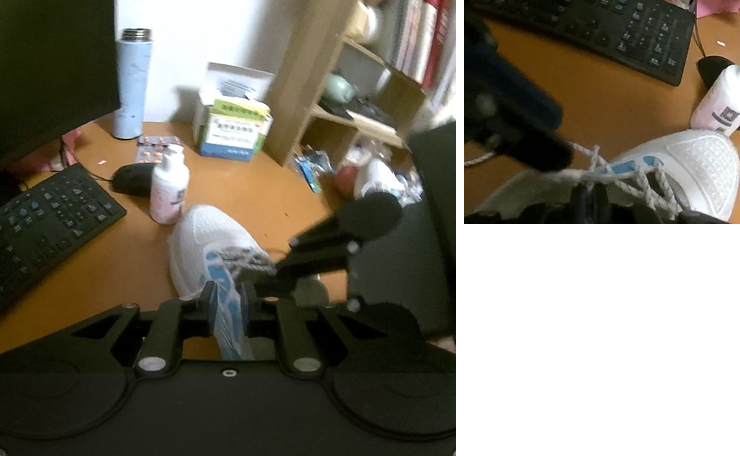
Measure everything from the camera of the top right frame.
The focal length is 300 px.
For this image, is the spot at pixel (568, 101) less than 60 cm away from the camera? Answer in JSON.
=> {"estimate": true}
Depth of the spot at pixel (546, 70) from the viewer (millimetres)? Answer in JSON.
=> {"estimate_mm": 312}
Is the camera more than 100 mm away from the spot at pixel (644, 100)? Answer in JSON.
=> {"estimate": true}
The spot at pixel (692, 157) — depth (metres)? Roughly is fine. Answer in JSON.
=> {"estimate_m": 0.21}
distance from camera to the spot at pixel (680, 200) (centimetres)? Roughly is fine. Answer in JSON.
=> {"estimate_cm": 18}
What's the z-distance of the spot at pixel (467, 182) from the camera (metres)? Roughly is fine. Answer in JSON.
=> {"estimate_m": 0.23}
